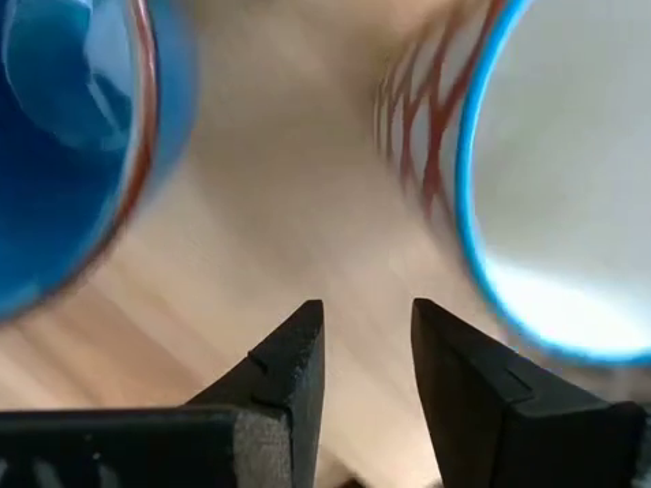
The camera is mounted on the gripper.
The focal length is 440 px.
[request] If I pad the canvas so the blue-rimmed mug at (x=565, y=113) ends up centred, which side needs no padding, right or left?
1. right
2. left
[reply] 2. left
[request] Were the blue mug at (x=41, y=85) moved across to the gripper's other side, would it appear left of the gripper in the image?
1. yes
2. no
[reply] 2. no
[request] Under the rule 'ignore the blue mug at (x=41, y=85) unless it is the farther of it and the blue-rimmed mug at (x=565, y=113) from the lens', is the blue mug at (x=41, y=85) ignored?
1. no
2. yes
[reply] 1. no
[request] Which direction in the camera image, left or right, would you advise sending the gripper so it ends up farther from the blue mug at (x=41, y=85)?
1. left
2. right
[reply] 2. right
